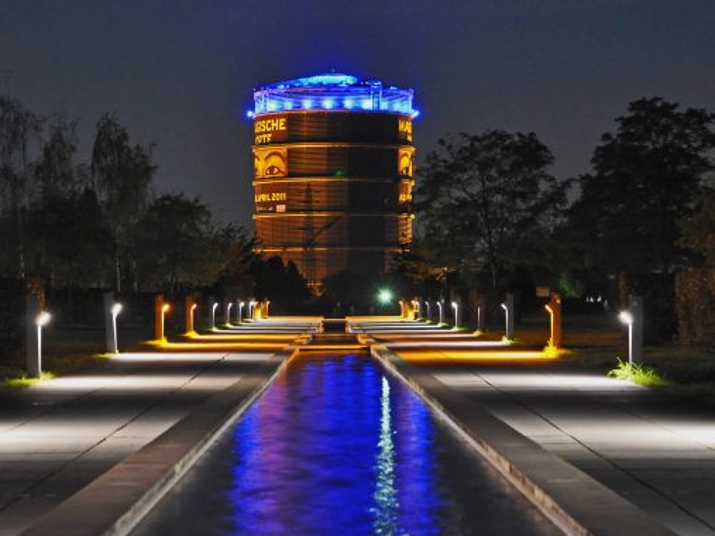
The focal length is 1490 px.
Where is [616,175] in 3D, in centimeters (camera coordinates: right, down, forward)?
(1192, -424, 6840)

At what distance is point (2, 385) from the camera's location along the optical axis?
26.0 metres

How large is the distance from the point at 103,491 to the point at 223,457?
3.72m

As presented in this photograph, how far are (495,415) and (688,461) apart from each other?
18.7ft

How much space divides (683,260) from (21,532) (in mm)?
62315

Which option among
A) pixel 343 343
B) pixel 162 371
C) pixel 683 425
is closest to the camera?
pixel 683 425

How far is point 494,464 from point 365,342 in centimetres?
3089

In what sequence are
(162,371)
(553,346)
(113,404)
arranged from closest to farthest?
(113,404) → (162,371) → (553,346)

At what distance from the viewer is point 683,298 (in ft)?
120

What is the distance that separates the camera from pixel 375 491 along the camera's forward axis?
43.6 ft

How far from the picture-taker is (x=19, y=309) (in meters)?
33.3

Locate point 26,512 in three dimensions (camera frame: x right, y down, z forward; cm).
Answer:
(-262, 194, 1172)

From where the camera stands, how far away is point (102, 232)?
65422 mm

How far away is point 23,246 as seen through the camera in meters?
63.0

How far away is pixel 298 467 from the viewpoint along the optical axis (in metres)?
15.1

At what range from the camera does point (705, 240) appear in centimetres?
4432

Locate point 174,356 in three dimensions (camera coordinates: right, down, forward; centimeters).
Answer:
(-467, 225, 3779)

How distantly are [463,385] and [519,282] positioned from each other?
165 feet

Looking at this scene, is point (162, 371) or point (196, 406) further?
point (162, 371)

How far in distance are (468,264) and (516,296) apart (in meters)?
2.69

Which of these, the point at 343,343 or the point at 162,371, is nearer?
the point at 162,371

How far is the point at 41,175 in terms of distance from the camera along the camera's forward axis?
66.3 m
